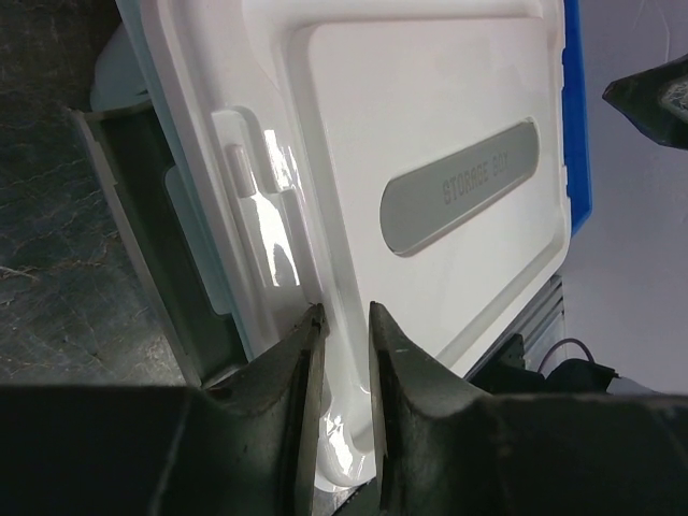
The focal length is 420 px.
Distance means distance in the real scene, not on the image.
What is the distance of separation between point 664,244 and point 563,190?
486mm

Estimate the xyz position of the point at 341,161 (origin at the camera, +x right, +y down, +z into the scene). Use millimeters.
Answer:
(-3, -35, 152)

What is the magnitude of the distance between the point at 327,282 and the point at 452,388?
0.081 m

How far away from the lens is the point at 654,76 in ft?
0.983

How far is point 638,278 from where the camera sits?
0.711 meters

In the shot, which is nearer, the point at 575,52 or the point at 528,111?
the point at 528,111

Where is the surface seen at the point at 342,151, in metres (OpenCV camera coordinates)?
(-0.003, -0.039, 0.152)

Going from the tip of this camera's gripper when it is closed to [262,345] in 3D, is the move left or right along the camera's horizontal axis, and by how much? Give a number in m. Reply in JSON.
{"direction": "left", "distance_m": 0.027}

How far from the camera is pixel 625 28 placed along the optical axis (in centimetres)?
60.0

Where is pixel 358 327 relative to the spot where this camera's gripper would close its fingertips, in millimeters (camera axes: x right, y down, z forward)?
(5, 7, 15)

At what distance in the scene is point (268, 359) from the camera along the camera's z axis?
9.4 cm

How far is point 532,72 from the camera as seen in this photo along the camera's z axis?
0.266 m

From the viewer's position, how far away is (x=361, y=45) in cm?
15.6

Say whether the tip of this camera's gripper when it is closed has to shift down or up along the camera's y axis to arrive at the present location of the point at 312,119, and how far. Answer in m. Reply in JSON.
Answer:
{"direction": "up", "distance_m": 0.067}

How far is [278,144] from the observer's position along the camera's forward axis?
0.134 metres

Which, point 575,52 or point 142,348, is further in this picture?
point 575,52

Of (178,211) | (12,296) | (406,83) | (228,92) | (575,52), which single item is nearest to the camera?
(228,92)

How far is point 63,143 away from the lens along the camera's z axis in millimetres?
222

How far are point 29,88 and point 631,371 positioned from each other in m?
0.936

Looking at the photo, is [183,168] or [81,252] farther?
[81,252]

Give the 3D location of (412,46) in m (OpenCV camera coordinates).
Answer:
(0.026, -0.090, 0.177)

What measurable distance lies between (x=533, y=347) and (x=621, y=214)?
265 millimetres

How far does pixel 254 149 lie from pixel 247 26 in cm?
3.7

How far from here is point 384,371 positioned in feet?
0.296

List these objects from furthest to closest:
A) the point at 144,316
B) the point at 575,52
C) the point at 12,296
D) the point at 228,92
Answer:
the point at 575,52, the point at 144,316, the point at 12,296, the point at 228,92

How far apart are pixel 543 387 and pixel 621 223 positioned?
0.345 metres

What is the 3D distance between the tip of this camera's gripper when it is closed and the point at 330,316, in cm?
0.6
